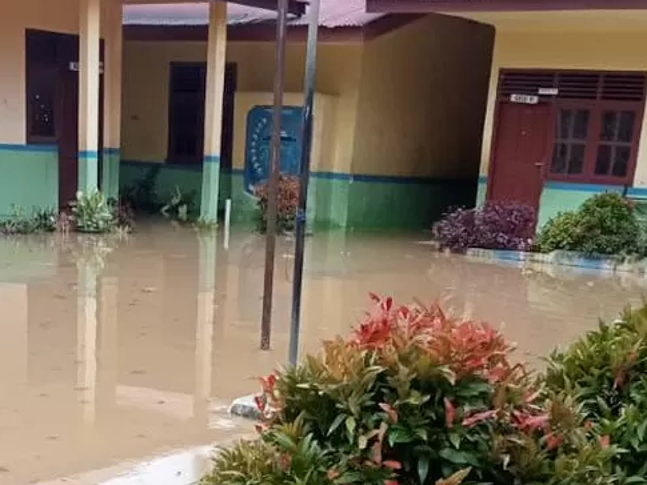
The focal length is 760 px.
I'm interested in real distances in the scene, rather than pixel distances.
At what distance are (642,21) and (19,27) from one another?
28.7 ft

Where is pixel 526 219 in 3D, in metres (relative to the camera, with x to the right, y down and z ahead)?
(2.86, -0.34, 11.01)

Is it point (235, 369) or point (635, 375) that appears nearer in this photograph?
point (635, 375)

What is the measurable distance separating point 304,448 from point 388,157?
1184 cm

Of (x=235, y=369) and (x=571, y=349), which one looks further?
(x=235, y=369)

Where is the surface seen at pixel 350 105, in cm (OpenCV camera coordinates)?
(44, -229, 1269)

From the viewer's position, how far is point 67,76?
1139cm

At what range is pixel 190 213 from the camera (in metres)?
12.9

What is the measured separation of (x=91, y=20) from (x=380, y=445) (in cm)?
947

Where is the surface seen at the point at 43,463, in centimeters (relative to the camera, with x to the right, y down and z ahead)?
(-134, 106, 358)

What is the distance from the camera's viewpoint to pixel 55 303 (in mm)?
6455

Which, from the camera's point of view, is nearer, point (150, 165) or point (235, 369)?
point (235, 369)

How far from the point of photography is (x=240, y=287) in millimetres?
7822

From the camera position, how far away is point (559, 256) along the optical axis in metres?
10.3

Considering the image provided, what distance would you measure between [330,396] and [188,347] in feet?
12.1

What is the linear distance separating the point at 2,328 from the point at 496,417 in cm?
458

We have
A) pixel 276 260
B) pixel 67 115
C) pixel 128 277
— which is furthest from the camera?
pixel 67 115

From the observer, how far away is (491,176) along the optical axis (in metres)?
12.2

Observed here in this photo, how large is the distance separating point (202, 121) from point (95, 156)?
3.74 meters

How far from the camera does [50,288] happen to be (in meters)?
6.95

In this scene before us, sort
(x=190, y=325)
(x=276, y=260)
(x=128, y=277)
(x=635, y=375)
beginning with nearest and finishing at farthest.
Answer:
(x=635, y=375) < (x=190, y=325) < (x=128, y=277) < (x=276, y=260)

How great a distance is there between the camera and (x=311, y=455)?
78.4 inches

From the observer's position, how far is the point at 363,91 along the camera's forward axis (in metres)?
12.7
